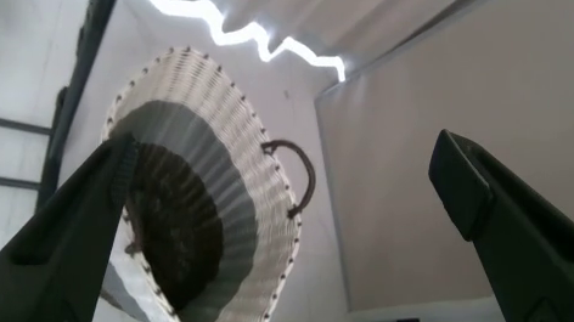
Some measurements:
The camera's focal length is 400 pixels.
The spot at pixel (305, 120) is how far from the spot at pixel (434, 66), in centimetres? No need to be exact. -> 48 cm.
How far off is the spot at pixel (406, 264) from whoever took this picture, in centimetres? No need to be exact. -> 118 cm.
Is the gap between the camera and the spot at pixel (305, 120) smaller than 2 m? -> Yes.
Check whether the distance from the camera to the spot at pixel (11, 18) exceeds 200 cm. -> No.
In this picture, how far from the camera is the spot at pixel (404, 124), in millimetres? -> 1271 mm.
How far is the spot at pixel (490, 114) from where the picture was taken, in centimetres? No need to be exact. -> 108 cm.
